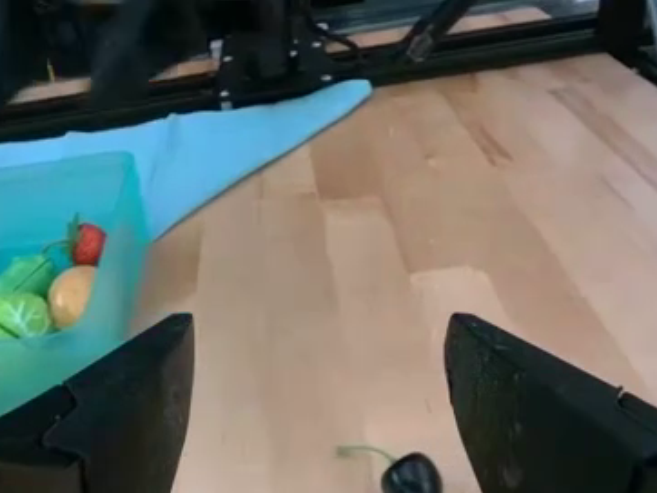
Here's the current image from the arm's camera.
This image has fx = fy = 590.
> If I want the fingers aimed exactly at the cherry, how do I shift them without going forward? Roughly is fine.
right: 5 centimeters and down: 12 centimeters
